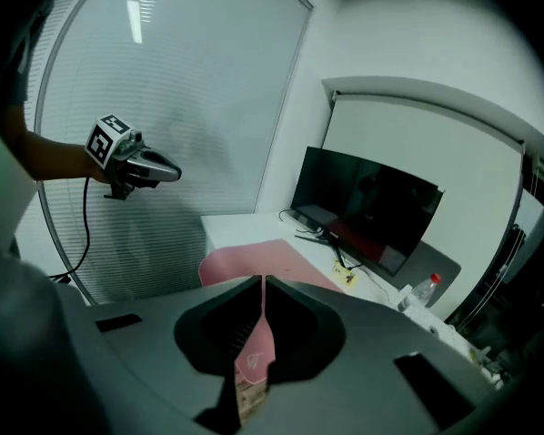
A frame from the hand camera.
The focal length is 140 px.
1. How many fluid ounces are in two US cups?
There are 16 US fluid ounces in two US cups.
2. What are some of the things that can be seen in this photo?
monitor, pink cloth, bottle, table, handheld device, blinds
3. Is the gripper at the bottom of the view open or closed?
The gripper looks closed, with its fingers holding a piece of pink material.
4. Under 90cm from the camera, the point at pixel [246, 257]? (yes/no)
yes
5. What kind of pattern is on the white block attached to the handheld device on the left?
black and white square marker pattern
